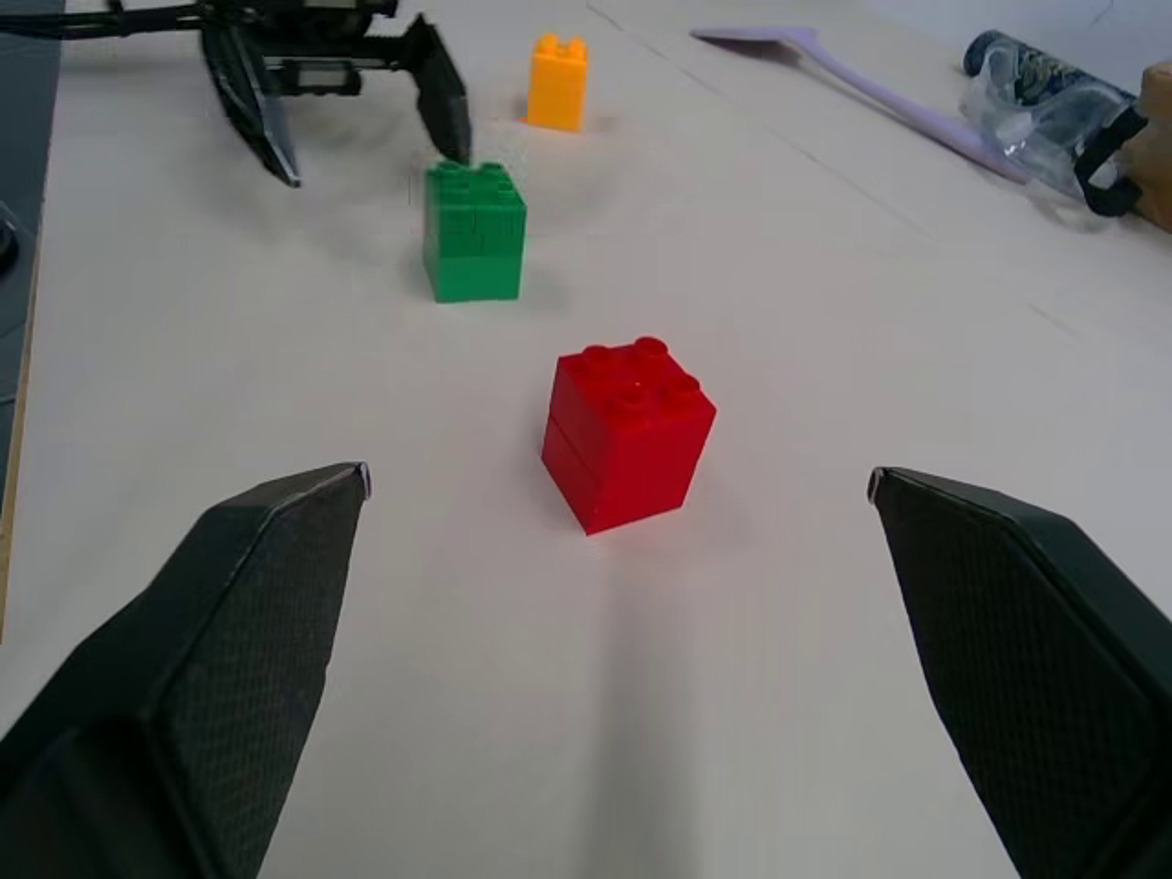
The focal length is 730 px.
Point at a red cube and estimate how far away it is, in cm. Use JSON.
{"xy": [627, 438], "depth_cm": 16.9}
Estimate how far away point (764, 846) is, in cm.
13.6
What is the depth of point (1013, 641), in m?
0.07
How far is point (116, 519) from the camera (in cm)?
16.8
